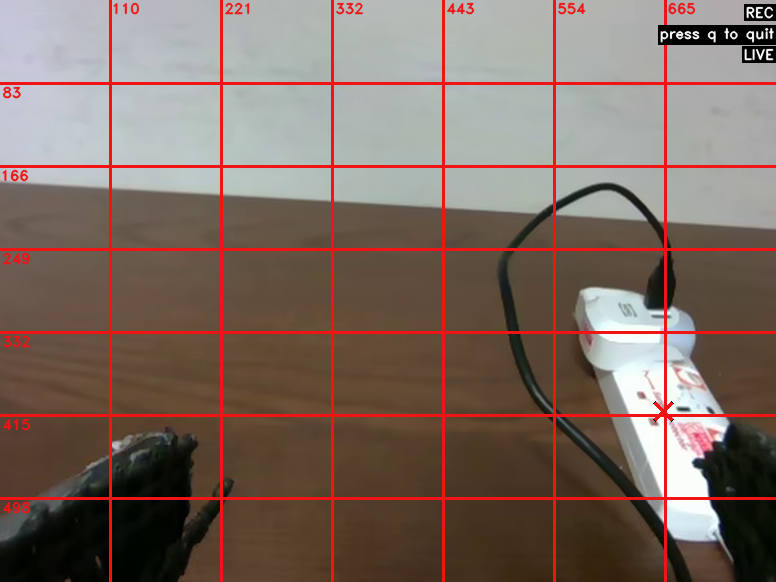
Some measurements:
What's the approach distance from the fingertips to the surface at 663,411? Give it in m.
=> 0.184m
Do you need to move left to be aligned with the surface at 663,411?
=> nope
